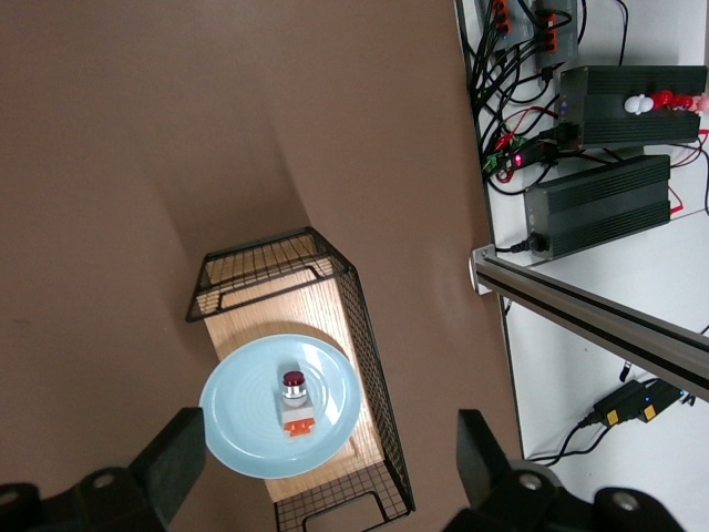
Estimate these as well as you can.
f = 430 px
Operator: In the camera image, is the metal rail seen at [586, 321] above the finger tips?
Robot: yes
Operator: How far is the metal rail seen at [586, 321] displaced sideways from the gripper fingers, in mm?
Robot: 264 millimeters right
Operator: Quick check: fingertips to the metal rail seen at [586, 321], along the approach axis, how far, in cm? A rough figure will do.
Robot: 31 centimeters
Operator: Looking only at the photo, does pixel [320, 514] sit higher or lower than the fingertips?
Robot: lower
